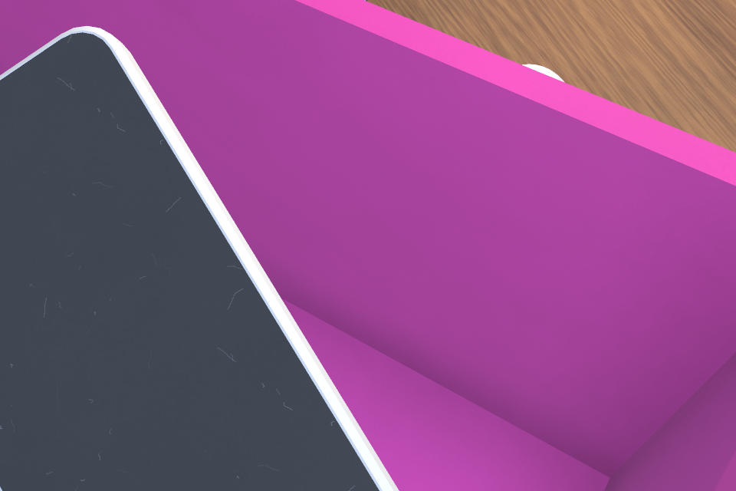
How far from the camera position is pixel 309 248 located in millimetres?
265

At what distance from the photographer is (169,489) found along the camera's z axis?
151 mm

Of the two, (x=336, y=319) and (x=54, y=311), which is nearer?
(x=54, y=311)

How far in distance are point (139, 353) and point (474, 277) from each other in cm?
10.0

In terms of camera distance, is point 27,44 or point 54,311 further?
point 27,44

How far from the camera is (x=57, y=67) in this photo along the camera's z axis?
16.3 cm

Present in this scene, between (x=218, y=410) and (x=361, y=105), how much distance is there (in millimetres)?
78

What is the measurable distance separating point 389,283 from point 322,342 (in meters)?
0.066

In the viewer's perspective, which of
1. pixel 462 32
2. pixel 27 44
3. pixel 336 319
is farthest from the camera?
pixel 462 32

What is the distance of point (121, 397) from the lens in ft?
0.506

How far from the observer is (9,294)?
15.9cm

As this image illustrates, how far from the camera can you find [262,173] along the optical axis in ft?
0.788

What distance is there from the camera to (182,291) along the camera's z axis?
0.508ft

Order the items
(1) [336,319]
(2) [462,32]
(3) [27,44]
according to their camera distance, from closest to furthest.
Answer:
1. (3) [27,44]
2. (1) [336,319]
3. (2) [462,32]

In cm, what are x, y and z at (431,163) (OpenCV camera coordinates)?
(1.5, -2.0, 18.8)

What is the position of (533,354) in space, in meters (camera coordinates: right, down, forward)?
(0.050, 0.033, 0.237)

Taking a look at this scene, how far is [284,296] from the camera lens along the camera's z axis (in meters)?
0.316

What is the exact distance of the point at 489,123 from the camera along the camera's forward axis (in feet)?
0.543

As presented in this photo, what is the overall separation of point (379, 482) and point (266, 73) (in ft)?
0.341

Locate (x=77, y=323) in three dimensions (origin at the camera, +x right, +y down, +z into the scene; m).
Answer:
(-0.058, 0.016, 0.157)

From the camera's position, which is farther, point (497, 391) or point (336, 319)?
point (336, 319)

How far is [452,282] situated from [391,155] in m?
0.052
